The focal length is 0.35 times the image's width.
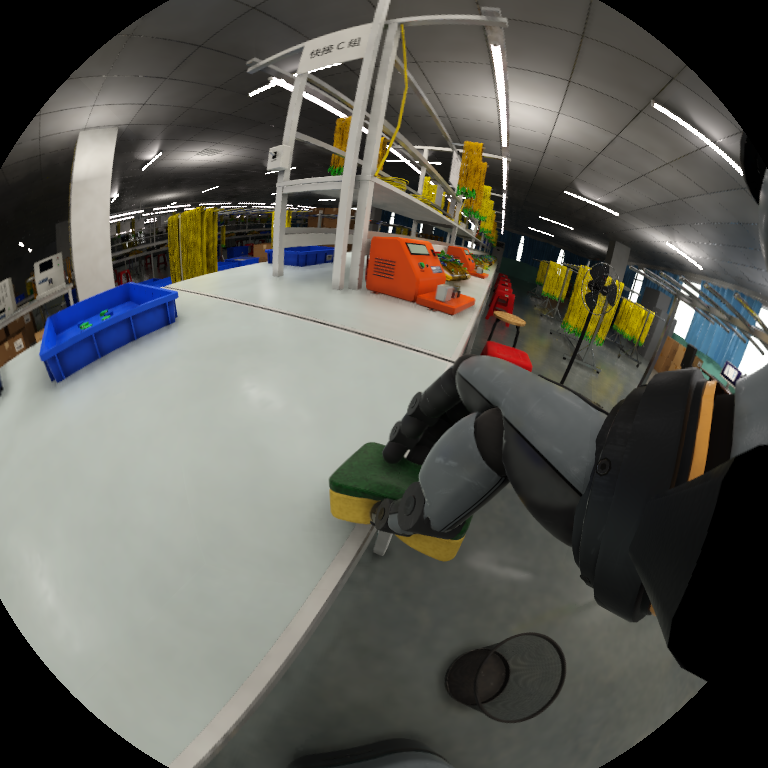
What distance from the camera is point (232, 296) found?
27.55 inches

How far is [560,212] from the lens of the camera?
4.818 meters

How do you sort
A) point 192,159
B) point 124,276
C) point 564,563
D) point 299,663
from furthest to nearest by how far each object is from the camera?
point 124,276, point 192,159, point 564,563, point 299,663

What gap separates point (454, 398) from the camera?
14.3 centimetres

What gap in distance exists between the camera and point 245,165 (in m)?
4.301

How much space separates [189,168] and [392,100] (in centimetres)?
523.8

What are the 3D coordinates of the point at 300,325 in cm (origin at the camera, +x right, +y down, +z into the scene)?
(-17.9, -12.5, 54.0)

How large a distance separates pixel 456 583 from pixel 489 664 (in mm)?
348

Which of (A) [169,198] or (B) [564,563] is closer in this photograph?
(B) [564,563]

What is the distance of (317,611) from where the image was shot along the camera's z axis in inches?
5.20

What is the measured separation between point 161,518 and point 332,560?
159mm

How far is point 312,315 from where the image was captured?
601mm

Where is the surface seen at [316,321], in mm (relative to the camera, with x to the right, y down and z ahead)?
(-153, -141, 576)

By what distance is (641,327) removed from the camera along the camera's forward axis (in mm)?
3200

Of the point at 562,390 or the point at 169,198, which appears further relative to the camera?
the point at 169,198

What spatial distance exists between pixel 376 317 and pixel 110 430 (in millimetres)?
590

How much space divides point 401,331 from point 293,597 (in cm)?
52.5

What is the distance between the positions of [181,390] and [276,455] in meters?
0.200

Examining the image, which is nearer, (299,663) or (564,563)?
(299,663)

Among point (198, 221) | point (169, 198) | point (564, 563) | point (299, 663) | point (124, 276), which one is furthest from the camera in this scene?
point (169, 198)

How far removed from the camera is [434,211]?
1.313m

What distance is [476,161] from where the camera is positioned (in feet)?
3.895

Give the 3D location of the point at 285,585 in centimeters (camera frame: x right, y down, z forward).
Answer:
(-7.1, 14.6, 14.4)
